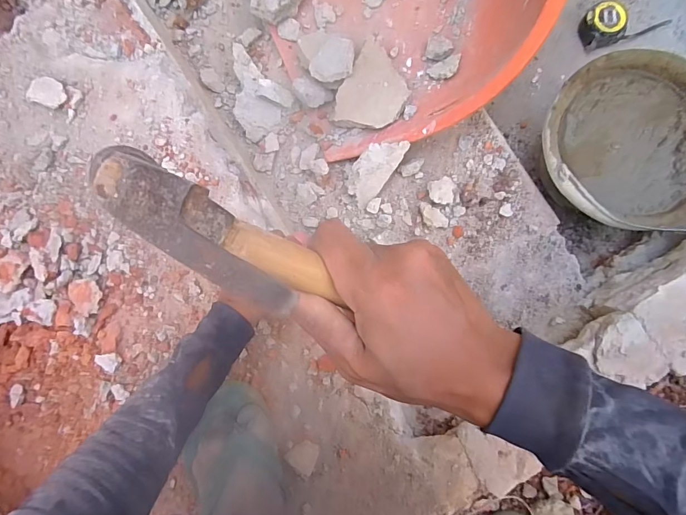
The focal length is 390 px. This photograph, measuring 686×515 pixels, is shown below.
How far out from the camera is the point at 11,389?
490mm

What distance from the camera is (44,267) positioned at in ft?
1.615

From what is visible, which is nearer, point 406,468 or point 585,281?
point 406,468

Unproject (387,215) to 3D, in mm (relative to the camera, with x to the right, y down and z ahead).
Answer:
(70, -66, 625)

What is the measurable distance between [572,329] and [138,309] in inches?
23.21

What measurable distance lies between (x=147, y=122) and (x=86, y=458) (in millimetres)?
398

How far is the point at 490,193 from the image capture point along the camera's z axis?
617mm

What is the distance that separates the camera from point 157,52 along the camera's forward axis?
0.552 meters

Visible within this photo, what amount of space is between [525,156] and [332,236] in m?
0.653

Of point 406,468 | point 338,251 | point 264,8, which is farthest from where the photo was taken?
point 264,8

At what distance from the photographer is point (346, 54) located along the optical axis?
59.0cm

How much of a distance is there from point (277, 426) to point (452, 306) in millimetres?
361

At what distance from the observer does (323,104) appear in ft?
2.093

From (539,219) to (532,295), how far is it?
11.8cm

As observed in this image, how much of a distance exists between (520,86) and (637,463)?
0.721m

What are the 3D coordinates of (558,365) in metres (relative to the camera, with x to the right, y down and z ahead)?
(0.110, 0.055, 0.201)

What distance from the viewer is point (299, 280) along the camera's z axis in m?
0.184

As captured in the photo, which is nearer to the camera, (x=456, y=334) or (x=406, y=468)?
(x=456, y=334)

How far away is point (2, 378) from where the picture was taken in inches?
19.49

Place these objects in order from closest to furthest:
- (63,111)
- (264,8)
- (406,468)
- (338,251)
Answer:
1. (338,251)
2. (406,468)
3. (63,111)
4. (264,8)

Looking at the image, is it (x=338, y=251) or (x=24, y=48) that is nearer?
(x=338, y=251)

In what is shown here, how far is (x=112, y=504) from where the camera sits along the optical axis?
296 mm

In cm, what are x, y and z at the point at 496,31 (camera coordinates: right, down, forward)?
(22.7, -33.4, 58.1)
